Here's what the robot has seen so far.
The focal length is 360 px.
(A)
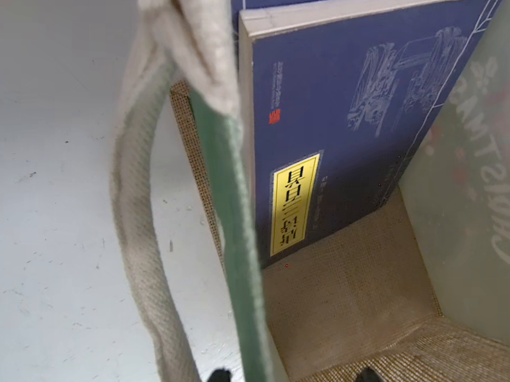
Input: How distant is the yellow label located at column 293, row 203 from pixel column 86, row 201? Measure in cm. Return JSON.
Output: {"result_cm": 15.3}
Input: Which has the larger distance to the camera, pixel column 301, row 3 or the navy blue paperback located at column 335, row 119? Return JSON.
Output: {"result": "navy blue paperback located at column 335, row 119"}
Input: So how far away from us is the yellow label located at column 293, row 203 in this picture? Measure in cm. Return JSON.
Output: {"result_cm": 22.8}
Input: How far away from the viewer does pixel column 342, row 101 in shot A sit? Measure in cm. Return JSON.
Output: {"result_cm": 17.4}
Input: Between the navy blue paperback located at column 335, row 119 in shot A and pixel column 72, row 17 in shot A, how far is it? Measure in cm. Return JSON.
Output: {"result_cm": 21.6}
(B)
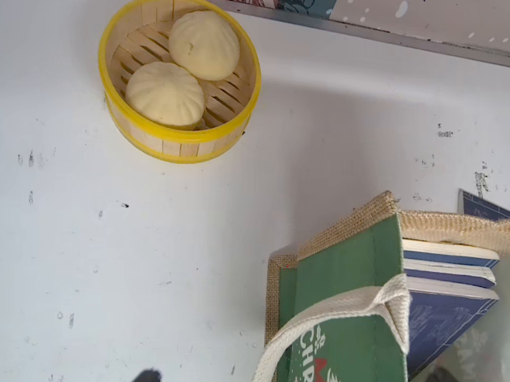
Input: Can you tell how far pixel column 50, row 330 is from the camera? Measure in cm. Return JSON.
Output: {"result_cm": 34.6}
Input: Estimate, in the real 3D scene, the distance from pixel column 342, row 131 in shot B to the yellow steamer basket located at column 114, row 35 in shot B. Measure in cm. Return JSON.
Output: {"result_cm": 29.2}
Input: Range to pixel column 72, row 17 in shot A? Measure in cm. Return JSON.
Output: {"result_cm": 27.6}
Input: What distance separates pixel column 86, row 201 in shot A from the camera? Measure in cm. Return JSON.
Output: {"result_cm": 27.3}
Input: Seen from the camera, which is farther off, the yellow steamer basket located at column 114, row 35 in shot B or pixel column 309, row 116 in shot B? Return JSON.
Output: {"result": "pixel column 309, row 116 in shot B"}
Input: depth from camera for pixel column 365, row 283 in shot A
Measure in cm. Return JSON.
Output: {"result_cm": 30.0}
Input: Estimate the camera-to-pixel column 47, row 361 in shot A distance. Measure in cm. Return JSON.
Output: {"result_cm": 26.6}
